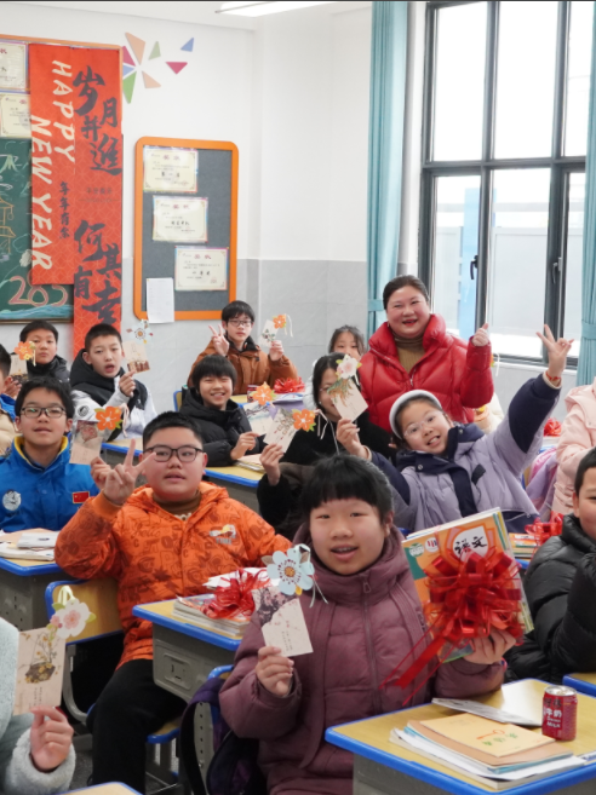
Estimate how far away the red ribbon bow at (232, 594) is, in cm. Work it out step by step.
Edge pixels: (203, 613), (269, 579)
Actual size ~ 18.7 cm
Size in pixels = sqrt((269 - 203)**2 + (613 - 579)**2) = 74 px
Focal length ~ 1210 px
Distance = focal length * actual size / size in pixels = 1210 * 18.7 / 74 = 305.8 cm
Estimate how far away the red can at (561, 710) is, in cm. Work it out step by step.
Edge pixels: (560, 685), (558, 740)
Actual size ~ 10.2 cm
Size in pixels = sqrt((560 - 558)**2 + (740 - 685)**2) = 55 px
Distance = focal length * actual size / size in pixels = 1210 * 10.2 / 55 = 224.4 cm
